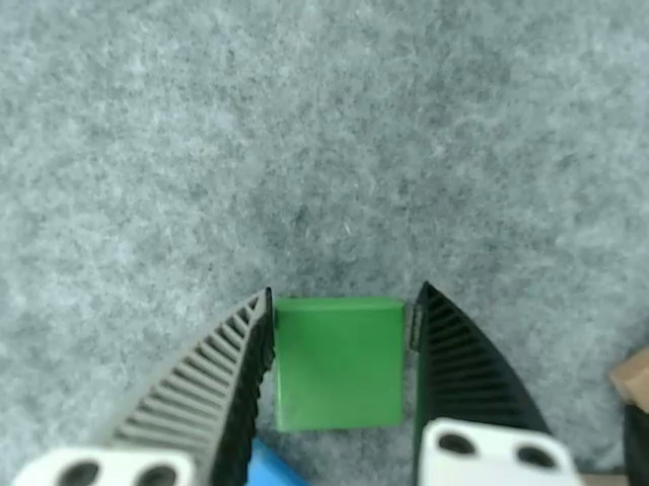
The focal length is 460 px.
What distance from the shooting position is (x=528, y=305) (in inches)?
5.67

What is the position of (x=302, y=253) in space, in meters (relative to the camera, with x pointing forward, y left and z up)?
(0.133, 0.004, -0.004)

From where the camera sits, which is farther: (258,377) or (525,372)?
(525,372)

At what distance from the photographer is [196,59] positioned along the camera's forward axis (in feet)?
0.406

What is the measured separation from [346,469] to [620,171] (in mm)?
124

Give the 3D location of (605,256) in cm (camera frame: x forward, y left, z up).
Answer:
(14.5, -9.1, -0.6)

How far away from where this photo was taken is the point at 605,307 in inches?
5.81

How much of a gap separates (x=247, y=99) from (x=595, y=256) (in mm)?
116

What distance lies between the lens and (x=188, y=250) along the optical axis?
0.129m

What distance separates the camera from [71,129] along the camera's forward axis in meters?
0.122

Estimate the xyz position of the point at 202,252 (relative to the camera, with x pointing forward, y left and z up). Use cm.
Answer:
(12.9, 3.2, -0.4)

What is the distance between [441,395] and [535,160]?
80mm

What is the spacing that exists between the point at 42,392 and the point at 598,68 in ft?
0.607

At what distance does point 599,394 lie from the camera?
0.152m

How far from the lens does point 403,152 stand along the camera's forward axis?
0.133m

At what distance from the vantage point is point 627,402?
0.152 metres

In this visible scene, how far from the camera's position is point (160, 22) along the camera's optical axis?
0.122 m

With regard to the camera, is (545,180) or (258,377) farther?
(545,180)

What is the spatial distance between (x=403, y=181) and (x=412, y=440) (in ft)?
0.261

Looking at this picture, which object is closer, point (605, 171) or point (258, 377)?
point (258, 377)

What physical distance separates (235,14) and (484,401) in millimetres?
112
